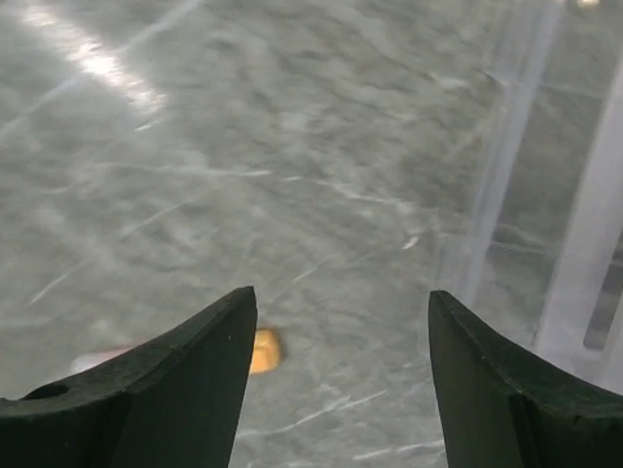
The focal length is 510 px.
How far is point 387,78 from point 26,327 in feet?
0.812

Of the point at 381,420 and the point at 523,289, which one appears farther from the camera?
the point at 381,420

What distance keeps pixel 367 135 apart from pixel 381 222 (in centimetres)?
4.7

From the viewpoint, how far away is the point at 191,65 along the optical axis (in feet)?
0.806

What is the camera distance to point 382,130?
25.0 centimetres

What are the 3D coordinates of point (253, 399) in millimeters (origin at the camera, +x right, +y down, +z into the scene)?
(-36, 102, 318)

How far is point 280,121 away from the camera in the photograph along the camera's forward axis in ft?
0.828

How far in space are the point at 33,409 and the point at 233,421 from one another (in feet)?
0.221

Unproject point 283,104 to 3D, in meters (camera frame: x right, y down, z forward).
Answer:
(-0.013, -0.063, 0.249)

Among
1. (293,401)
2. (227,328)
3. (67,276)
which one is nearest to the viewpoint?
(227,328)

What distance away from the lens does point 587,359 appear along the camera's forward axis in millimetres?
289

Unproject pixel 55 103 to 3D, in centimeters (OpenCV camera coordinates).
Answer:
(-12.4, -6.3, 25.7)

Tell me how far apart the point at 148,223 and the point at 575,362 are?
0.259 m

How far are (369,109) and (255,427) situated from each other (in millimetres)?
209

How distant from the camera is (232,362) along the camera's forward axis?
0.408 feet

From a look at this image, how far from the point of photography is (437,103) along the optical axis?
0.798ft

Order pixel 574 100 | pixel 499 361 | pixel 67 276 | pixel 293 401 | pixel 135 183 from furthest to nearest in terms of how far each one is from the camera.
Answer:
pixel 293 401, pixel 67 276, pixel 135 183, pixel 574 100, pixel 499 361

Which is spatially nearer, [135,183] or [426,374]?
[135,183]

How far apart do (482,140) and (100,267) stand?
0.215 m

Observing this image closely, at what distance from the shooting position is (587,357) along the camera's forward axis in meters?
0.288

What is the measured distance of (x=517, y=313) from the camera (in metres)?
0.283

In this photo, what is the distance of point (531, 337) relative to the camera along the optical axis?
289 millimetres

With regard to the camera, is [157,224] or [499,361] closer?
[499,361]
